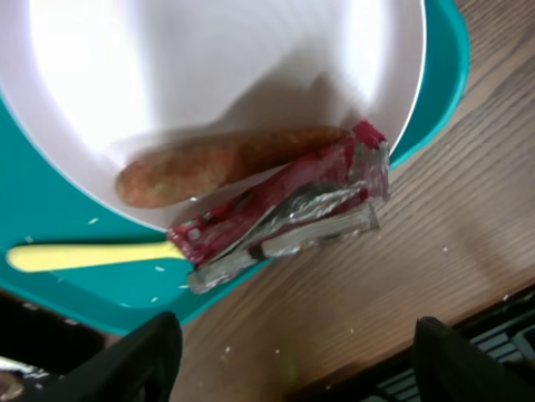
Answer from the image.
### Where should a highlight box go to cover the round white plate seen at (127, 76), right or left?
left

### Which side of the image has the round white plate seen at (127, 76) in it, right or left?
left

